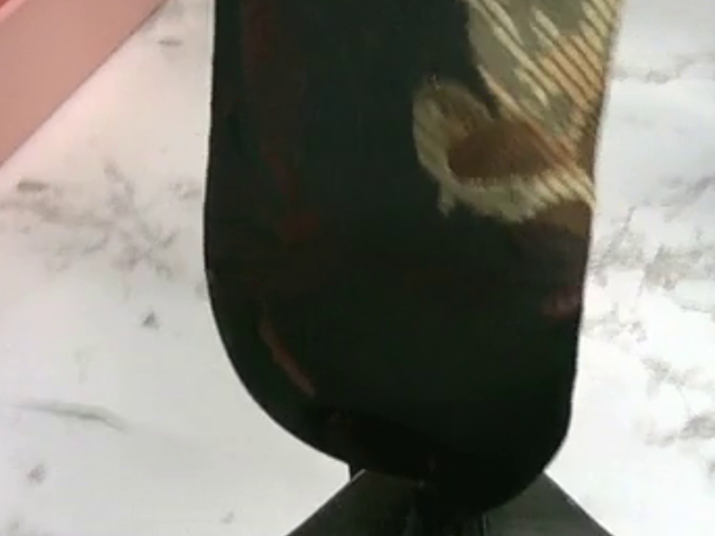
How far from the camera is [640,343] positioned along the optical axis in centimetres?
42.1

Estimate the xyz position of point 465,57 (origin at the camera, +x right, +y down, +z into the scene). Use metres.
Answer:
(0.009, -0.018, 0.070)

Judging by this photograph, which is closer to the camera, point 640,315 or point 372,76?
point 372,76

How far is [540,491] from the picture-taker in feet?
0.305

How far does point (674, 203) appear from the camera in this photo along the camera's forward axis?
482mm

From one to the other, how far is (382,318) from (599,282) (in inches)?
15.30

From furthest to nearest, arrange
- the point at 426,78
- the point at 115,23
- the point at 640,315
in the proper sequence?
the point at 115,23, the point at 640,315, the point at 426,78

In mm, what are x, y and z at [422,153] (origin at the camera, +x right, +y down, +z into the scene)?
(6, -10, 72)

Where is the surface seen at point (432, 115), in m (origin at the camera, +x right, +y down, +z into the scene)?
(0.007, -0.013, 0.071)

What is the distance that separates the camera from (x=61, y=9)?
42.4cm

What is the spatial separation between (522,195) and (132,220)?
382mm

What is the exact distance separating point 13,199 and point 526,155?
405 mm

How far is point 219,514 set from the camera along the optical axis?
0.350m

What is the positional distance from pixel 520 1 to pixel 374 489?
5.7cm

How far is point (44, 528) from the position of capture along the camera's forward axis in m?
0.341

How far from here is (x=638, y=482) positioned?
375mm

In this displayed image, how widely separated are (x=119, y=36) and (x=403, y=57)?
45.6cm

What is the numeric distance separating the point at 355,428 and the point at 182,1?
1.626 feet

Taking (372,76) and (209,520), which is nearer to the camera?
(372,76)

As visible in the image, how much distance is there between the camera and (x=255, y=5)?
7.6 cm

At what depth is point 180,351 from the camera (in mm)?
392

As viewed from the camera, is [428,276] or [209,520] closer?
[428,276]

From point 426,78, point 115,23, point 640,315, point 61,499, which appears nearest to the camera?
point 426,78
